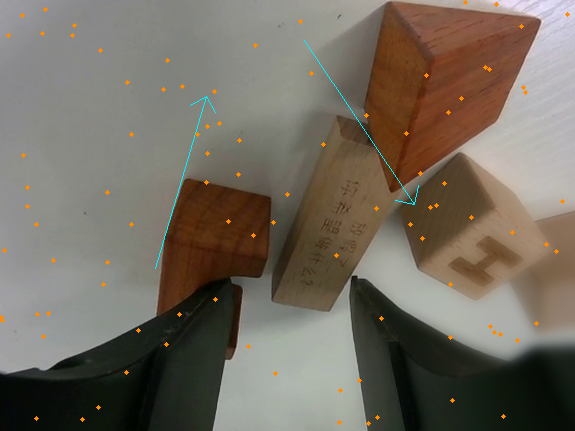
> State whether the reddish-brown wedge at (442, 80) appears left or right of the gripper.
right
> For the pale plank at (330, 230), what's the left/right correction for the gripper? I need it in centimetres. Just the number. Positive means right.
1.5
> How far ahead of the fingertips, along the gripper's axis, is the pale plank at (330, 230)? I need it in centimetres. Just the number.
0.6
